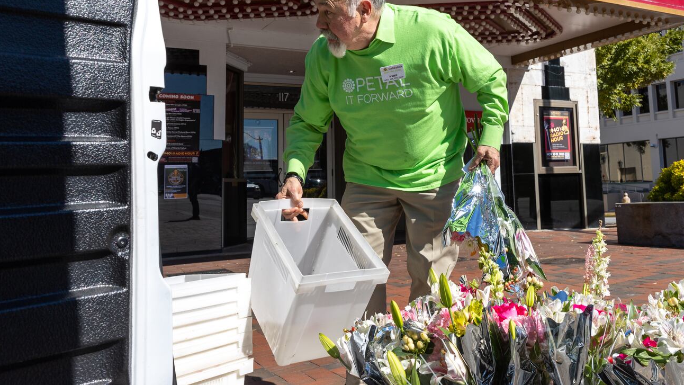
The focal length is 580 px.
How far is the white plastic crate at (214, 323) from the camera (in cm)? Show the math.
Endpoints: (207, 274), (207, 379)
Actual span ≈ 35.4 cm
Span in the image = 379 − 274 = 105 px
Depth = focal length × actual span / span in the image = 580 × 35.4 / 105 = 195.5 cm
